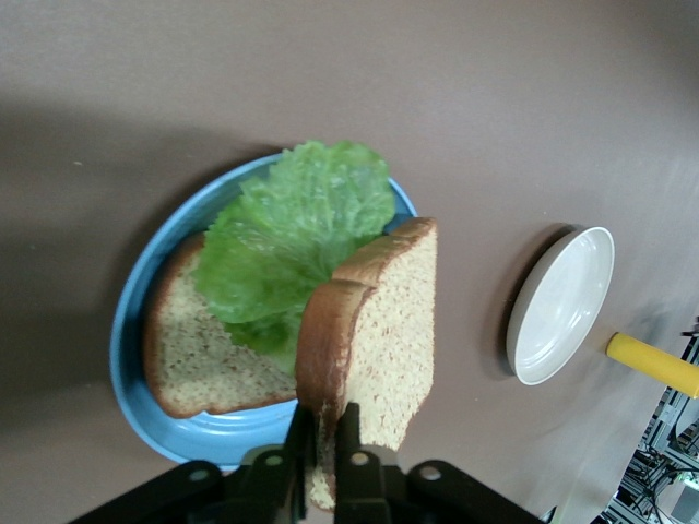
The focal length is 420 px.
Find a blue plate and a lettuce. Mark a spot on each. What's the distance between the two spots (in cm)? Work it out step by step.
Blue plate: pixel (220, 439), depth ≈ 25.7 cm
Lettuce: pixel (297, 221), depth ≈ 18.3 cm
Difference in the image plane ≈ 13.8 cm
Depth difference = 25.7 − 18.3 = 7.4 cm
Straight-line distance = √(difference in the image plane² + depth difference²) = √(13.8² + 7.4²) = 15.7 cm
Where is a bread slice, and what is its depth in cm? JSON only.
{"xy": [365, 354], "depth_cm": 15.2}
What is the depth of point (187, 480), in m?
0.106
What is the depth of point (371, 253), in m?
0.169
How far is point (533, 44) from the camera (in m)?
0.330
